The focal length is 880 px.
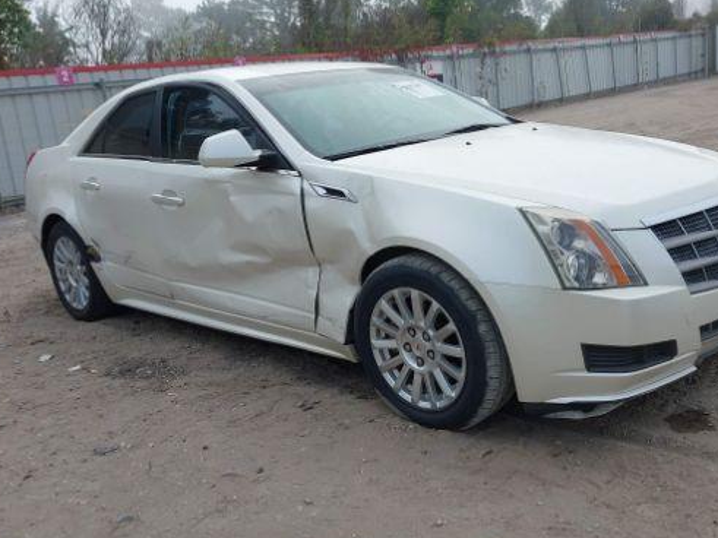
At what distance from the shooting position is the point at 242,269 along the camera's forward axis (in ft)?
15.1

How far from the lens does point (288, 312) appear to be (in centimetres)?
438

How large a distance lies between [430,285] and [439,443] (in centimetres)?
68

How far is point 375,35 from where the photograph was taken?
24307mm

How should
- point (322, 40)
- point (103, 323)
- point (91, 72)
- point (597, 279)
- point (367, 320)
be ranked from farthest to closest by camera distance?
point (322, 40)
point (91, 72)
point (103, 323)
point (367, 320)
point (597, 279)

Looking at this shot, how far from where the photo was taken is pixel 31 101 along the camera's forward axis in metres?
13.7

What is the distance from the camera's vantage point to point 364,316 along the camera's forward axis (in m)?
3.96

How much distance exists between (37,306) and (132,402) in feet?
8.79

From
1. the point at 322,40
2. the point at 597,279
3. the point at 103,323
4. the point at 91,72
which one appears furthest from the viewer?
the point at 322,40

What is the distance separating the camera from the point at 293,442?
3932 millimetres

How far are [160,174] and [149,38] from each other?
67.1ft

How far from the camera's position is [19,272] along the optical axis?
8454mm

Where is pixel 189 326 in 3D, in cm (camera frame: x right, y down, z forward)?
(-112, 38, 586)

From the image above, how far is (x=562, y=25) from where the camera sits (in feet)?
140

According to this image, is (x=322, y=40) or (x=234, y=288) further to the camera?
(x=322, y=40)

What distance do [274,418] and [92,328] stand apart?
7.64 feet

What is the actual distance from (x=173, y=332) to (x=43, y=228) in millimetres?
1334

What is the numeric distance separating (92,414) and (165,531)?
136 centimetres

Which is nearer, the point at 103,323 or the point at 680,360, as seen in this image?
the point at 680,360

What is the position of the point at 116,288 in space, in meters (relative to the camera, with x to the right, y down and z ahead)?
(-1.55, 0.13, 5.71)

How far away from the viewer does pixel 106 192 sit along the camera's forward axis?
217 inches

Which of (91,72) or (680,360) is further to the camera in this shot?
(91,72)

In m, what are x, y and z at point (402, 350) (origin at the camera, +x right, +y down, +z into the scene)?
(0.19, 0.36, 3.87)
